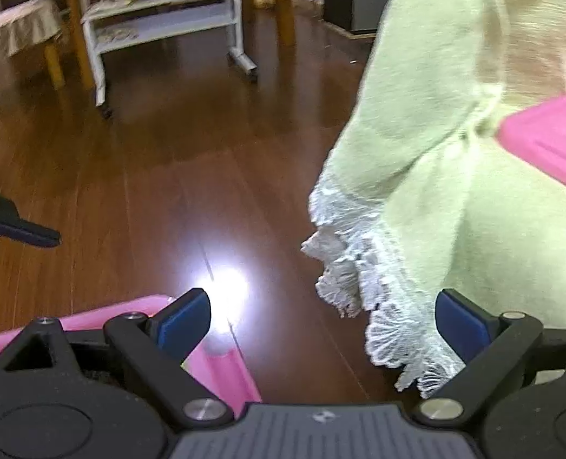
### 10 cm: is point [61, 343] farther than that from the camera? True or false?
False.

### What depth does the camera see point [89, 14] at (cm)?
Approx. 121.7 cm.

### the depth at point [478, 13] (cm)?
Approx. 23.4 cm.

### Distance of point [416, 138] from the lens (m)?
Approx. 0.291 m.

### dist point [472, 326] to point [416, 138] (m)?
Approx. 0.222 m.

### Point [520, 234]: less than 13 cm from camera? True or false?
False.

